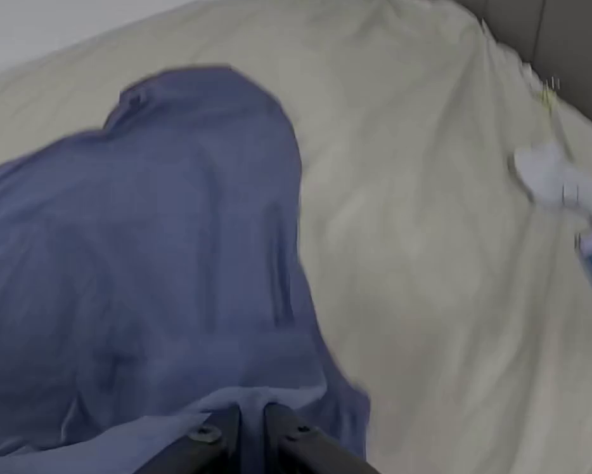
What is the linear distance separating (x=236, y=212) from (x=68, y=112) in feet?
1.35

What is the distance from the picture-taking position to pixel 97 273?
0.28m

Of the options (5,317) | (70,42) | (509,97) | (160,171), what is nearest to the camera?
(5,317)

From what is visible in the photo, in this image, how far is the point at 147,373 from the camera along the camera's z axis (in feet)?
0.76

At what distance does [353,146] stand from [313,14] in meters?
0.45

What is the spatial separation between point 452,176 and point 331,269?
157 mm

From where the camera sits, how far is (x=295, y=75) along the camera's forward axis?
46.7 cm

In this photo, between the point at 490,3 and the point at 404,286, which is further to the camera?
the point at 490,3

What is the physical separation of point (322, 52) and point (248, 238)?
36.6cm

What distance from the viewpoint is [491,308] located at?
0.25 meters

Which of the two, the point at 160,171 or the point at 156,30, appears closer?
the point at 160,171

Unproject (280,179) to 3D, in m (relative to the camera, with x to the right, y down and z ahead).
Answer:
(-0.014, -0.053, 0.332)

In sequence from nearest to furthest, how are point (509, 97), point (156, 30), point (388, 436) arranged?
point (388, 436), point (509, 97), point (156, 30)

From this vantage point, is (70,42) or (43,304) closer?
(43,304)

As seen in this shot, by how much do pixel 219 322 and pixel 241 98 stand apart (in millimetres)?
290

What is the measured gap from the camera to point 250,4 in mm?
788

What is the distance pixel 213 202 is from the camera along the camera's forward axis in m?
0.32

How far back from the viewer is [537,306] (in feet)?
0.80

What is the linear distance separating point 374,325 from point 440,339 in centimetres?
4.9

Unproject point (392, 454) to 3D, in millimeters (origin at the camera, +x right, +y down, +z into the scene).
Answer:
(63, 134, 193)

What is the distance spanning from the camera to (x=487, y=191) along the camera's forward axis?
0.31 meters

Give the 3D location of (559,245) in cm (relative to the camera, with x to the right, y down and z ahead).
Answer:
(24.0, 0.4, 27.4)

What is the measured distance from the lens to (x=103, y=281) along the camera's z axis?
0.917ft
